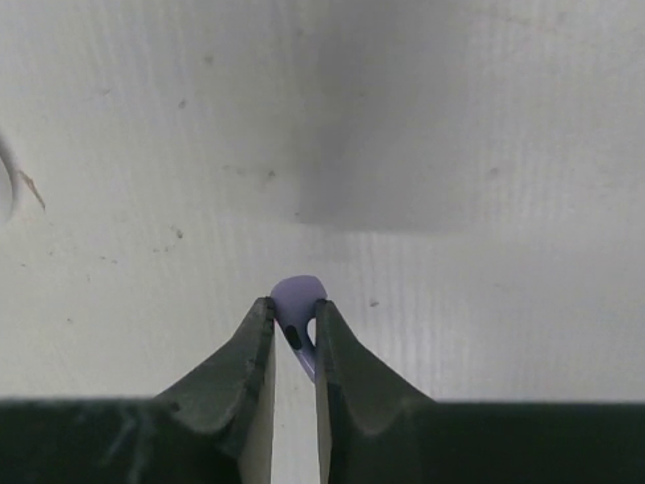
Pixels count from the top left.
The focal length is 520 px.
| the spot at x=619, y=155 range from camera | 15.1 centimetres |
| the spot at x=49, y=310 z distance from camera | 21.3 centimetres |
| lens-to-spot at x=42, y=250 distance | 19.8 centimetres |
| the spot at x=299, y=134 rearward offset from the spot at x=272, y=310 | 2.9 centimetres |
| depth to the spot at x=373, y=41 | 14.5 centimetres |
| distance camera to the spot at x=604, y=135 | 14.9 centimetres |
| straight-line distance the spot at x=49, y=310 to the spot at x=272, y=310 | 13.1 centimetres |
